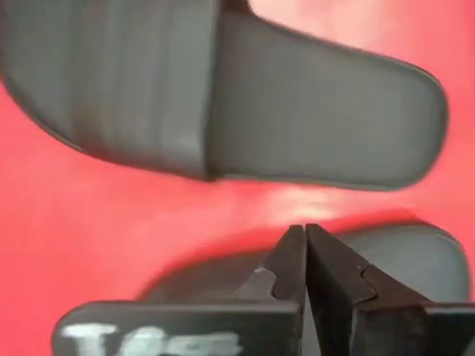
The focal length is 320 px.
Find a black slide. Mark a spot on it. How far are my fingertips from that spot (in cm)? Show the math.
Where the fingertips would meet: at (305, 235), depth ≈ 10.9 cm
Black slide: at (181, 88), depth ≈ 14.2 cm
Forward = object depth - fingertip depth = 14.2 - 10.9 = 3.3 cm
Right of the fingertips ≈ -5.1 cm
Down from the fingertips ≈ -5.9 cm
Total distance = sqrt(forward^2 + right^2 + down^2) = sqrt(3.3^2 + (-5.1)^2 + (-5.9)^2) = 8.5 cm
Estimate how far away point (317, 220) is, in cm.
22.1
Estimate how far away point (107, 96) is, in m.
0.149
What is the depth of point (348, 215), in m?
0.224
